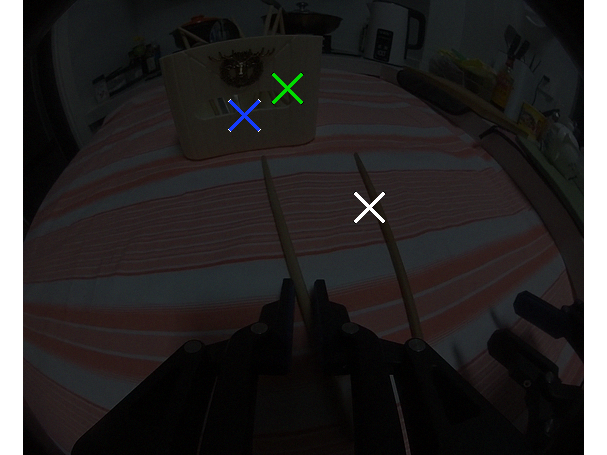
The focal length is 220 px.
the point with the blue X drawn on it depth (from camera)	0.185m
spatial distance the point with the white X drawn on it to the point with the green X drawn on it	0.134m
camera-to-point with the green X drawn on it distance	0.172m
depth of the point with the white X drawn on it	0.171m
